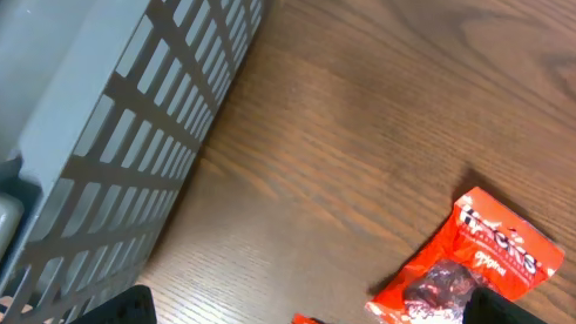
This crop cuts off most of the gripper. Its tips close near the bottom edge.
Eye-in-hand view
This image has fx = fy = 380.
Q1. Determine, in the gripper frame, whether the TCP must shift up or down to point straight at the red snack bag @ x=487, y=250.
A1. down

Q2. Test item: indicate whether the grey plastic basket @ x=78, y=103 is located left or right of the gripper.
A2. left

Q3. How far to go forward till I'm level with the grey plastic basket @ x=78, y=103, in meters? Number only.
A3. 0.045

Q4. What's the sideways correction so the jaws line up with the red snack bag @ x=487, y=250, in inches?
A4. 6.5 right

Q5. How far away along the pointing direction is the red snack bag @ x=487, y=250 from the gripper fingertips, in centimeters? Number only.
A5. 21.0

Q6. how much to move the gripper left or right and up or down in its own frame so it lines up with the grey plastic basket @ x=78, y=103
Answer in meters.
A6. 0.071 left, 0.039 up

